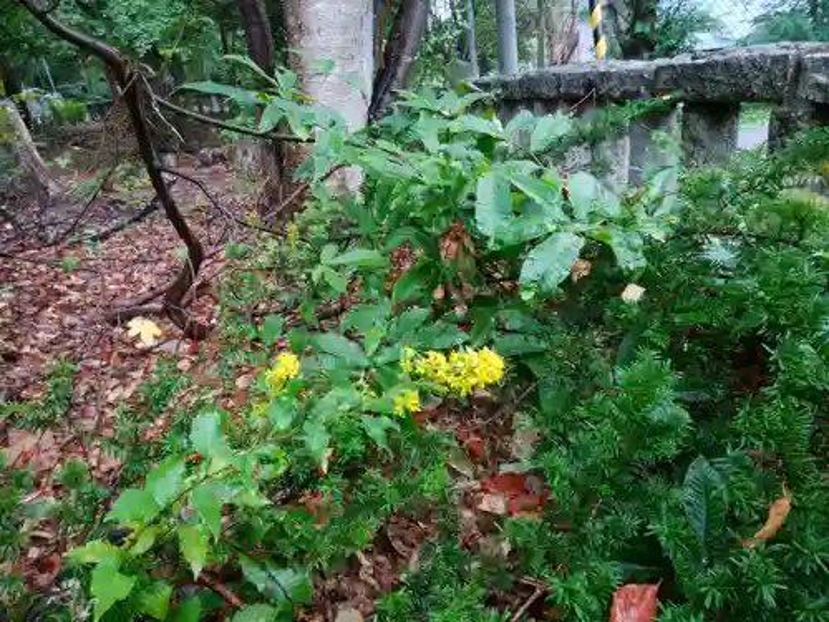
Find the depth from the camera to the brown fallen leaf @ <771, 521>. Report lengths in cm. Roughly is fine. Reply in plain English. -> The camera is separated from the brown fallen leaf @ <771, 521> by 88 centimetres.
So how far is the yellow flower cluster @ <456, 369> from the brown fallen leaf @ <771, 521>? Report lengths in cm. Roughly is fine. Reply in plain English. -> A straight line from the yellow flower cluster @ <456, 369> to the brown fallen leaf @ <771, 521> would be 34 centimetres long.
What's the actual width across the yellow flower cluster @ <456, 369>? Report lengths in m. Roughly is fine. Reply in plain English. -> The true width of the yellow flower cluster @ <456, 369> is 0.04 metres.
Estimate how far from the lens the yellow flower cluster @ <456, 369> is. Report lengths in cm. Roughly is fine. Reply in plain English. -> The z-distance from the camera to the yellow flower cluster @ <456, 369> is 98 centimetres.
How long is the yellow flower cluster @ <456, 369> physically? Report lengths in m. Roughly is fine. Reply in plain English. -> The object referred to as the yellow flower cluster @ <456, 369> is roughly 0.11 metres long.
